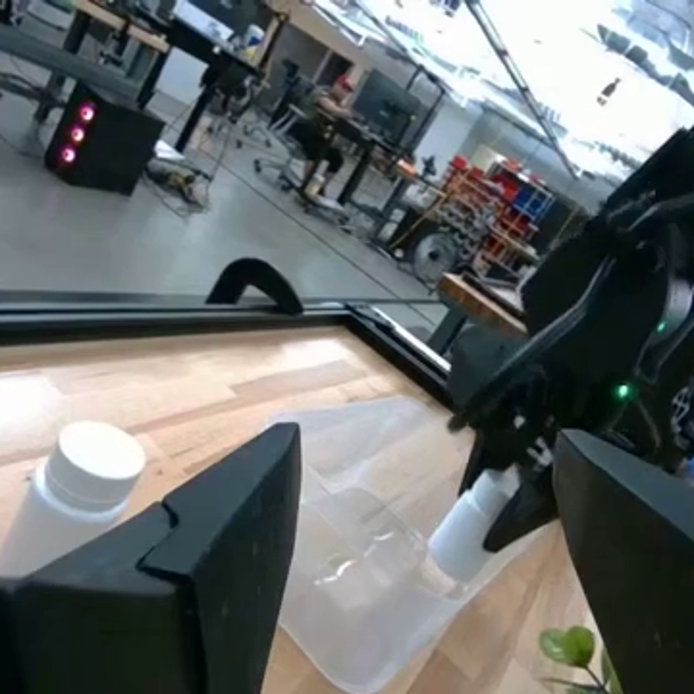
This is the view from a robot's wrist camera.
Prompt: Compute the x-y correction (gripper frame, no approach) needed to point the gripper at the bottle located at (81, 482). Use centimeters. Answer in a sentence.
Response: The move is 13.0 centimeters to the left and 7.8 centimeters down.

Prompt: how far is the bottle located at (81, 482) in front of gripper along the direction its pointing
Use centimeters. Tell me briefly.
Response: I'd say 11.8 centimeters.

